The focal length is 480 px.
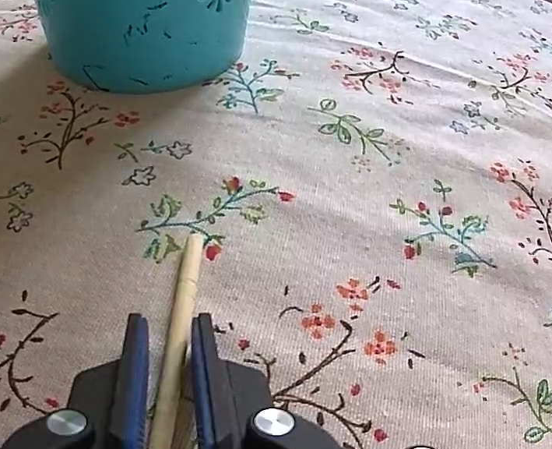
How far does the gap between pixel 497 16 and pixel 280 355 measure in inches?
11.86

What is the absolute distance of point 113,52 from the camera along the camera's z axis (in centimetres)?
18.1

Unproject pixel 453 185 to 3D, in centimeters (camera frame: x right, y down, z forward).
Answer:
(7.1, -1.5, 18.2)

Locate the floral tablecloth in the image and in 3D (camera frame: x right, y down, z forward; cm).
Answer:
(444, 161), at (7.1, -2.5, 19.0)

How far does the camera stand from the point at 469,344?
13.6 cm

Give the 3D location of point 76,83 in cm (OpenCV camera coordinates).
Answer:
(-9.0, -6.6, 20.0)

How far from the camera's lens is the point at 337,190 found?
0.566 feet

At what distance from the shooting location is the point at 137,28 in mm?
172

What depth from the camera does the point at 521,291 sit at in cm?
15.1

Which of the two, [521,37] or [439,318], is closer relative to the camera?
[439,318]

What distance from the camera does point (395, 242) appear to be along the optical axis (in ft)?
0.523

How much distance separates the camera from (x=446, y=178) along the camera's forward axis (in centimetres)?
18.4

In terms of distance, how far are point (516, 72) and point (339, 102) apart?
133 mm

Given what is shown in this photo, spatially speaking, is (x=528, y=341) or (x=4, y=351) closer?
(x=4, y=351)

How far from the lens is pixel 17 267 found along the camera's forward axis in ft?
0.439

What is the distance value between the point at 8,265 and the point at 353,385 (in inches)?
4.35

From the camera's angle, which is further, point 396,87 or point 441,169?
point 396,87

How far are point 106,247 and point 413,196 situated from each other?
11.1cm
